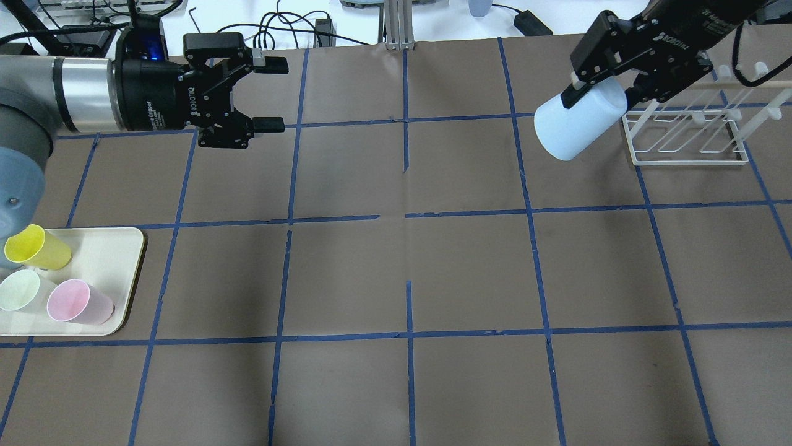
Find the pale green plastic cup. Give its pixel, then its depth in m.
(18, 288), 0.812 m
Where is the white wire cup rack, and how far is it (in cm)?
(672, 138), 90.9 cm
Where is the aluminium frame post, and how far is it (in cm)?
(398, 13), 97.1 cm
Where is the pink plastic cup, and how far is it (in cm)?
(72, 300), 80.6 cm
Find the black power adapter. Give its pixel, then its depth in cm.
(526, 21), 115.6 cm
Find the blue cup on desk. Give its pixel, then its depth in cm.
(477, 8), 117.7 cm
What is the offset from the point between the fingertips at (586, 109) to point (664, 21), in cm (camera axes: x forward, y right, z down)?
-12.2, 1.6, -4.6
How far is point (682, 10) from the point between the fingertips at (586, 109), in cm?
14.6
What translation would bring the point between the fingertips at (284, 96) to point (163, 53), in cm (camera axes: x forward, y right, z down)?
-1.5, -13.9, -4.6
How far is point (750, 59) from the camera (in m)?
0.987
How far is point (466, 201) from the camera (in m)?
0.890
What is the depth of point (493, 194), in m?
0.895
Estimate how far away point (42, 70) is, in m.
0.410
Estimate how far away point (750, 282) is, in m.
0.796
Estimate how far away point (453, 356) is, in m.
0.766
